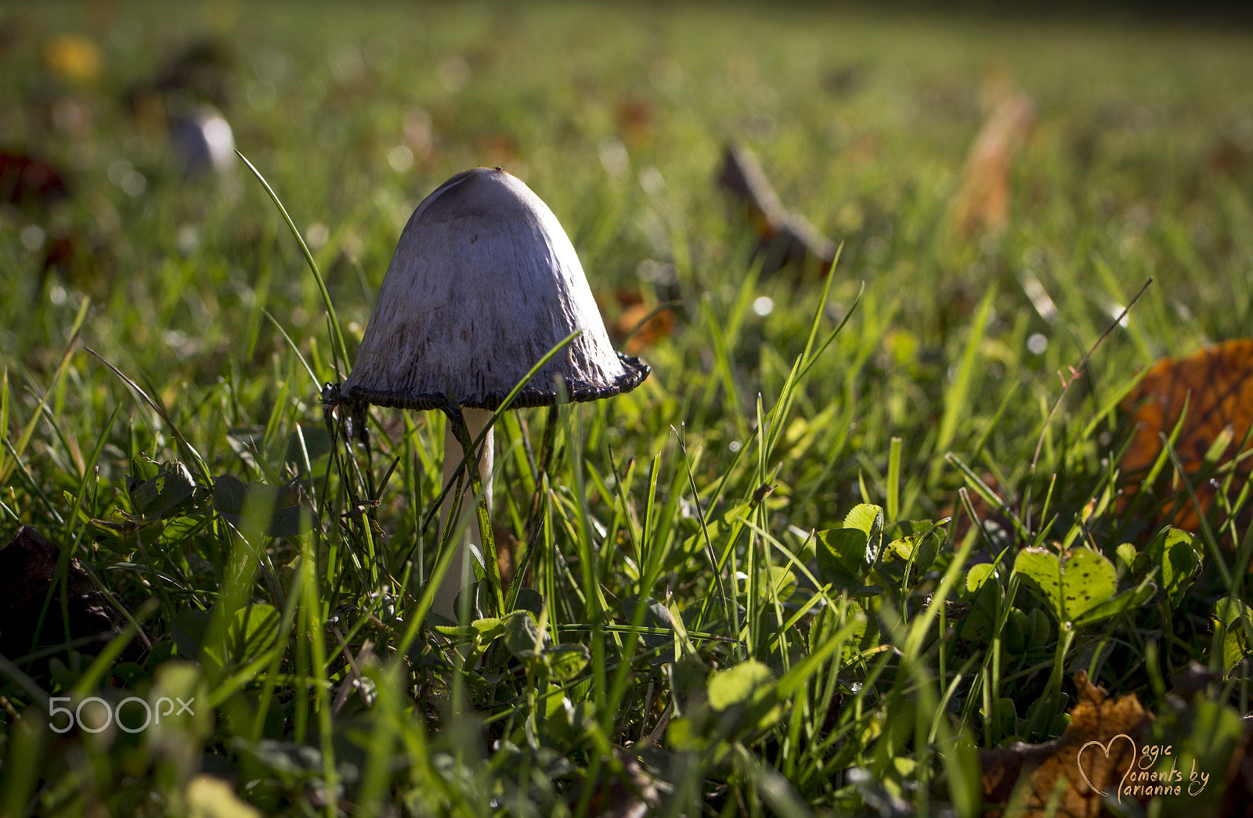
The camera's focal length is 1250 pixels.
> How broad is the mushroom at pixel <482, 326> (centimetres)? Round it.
5 centimetres.
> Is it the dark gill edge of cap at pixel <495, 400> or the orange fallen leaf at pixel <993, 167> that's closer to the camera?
The dark gill edge of cap.
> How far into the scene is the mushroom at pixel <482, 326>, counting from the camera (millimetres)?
229 millimetres.
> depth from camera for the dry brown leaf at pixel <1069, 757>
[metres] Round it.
0.21 metres.
